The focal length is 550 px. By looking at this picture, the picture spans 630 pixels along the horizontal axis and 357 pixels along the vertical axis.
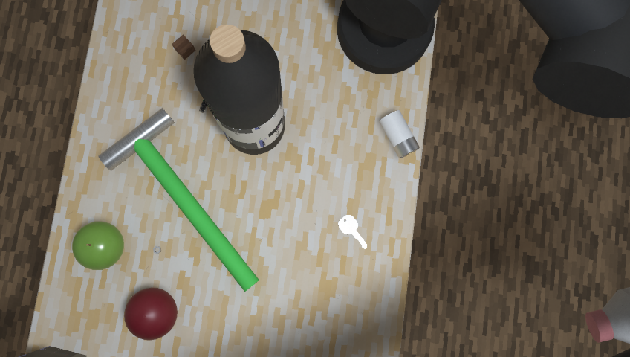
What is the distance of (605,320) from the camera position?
54.4 centimetres

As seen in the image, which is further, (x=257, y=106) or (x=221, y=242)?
(x=221, y=242)

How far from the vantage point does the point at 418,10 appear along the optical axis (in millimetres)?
608

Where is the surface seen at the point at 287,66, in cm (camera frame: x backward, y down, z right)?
(-81.1, -16.4, -4.1)

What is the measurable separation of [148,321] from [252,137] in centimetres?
26.3

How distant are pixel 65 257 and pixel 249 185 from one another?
27.0 cm

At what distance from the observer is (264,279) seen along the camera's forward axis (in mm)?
766

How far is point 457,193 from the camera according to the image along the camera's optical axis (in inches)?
67.45

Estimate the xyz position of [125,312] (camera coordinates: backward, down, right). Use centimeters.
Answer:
(-70.3, 17.0, -24.0)

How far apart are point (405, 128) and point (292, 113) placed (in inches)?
6.42

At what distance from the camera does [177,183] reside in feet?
2.49

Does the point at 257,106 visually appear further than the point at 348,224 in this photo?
No

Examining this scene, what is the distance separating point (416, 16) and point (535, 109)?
4.194 ft

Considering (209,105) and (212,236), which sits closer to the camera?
(209,105)

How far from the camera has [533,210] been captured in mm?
1713

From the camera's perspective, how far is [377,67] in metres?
0.78

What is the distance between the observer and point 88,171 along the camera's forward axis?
2.560ft
